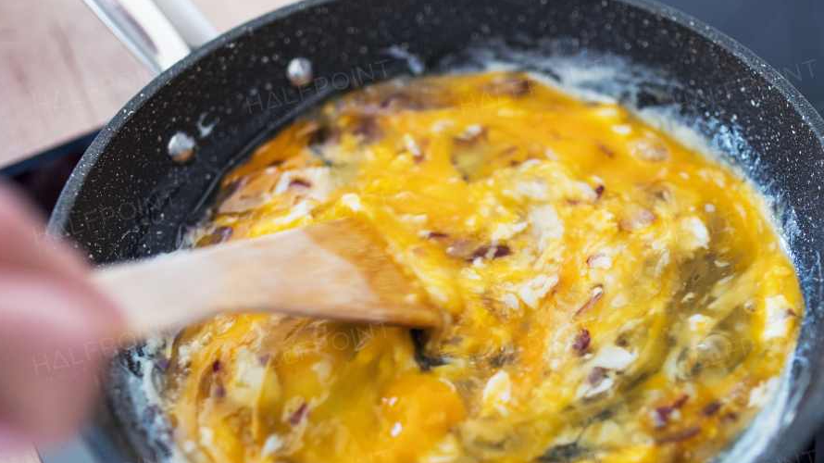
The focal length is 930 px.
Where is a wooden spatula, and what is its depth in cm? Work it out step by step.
Location: (272, 280)
Edges: (97, 284), (415, 282)
Span in the image = √((415 - 97)² + (284 - 282)²) = 318 px
Real span ≈ 9.8 cm
Distance = focal length × real span / span in the image = 930 × 9.8 / 318 = 28.7 cm
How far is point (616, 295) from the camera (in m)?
0.32
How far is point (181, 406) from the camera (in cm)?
30.9
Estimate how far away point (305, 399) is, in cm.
30.6
